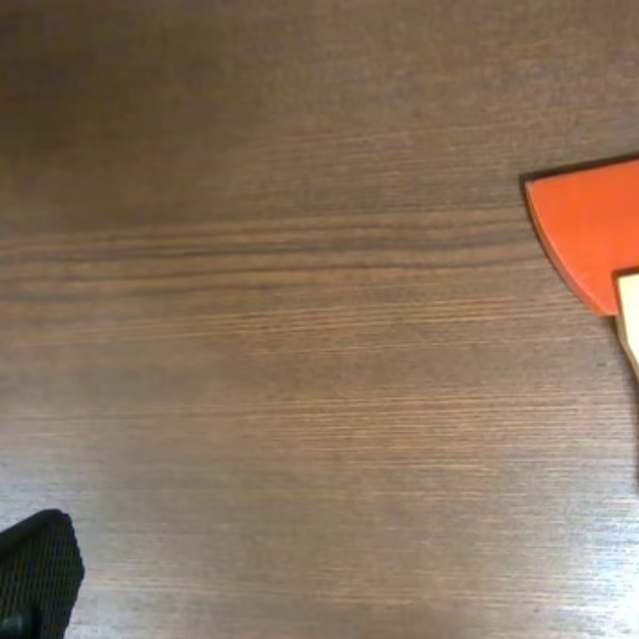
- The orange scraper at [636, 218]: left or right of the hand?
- That's right.
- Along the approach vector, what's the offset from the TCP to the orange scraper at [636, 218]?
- Still 202 mm.
